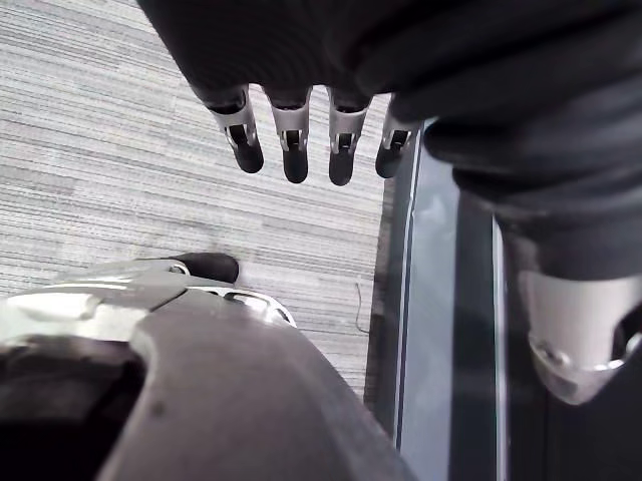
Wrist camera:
**the camera and the spot at <343, 136> less than 30 centimeters apart?
(1) No
(2) Yes**
2

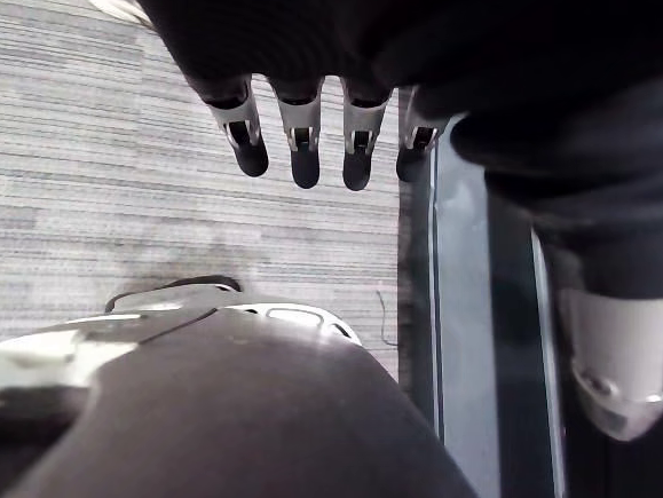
**the camera and the spot at <223, 340> less than 6.5 centimeters apart?
(1) No
(2) Yes**
1

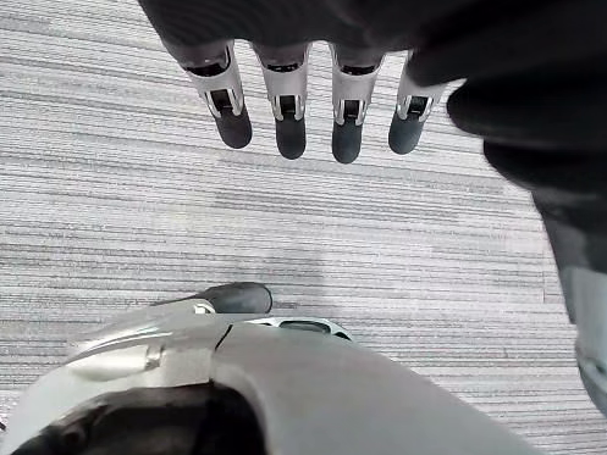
**the camera and the spot at <149, 50> less than 100 centimeters apart?
(1) Yes
(2) No**
1

